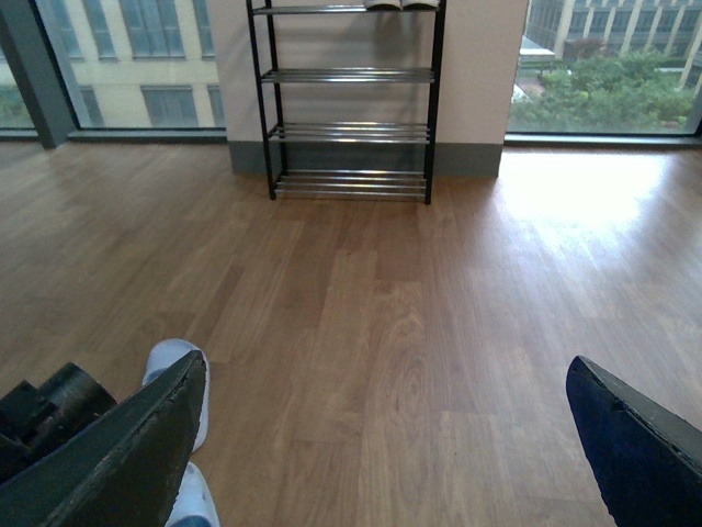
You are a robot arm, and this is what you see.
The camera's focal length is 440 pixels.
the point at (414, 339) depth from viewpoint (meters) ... 0.84
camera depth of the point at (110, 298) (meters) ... 0.95
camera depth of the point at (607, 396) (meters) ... 0.09
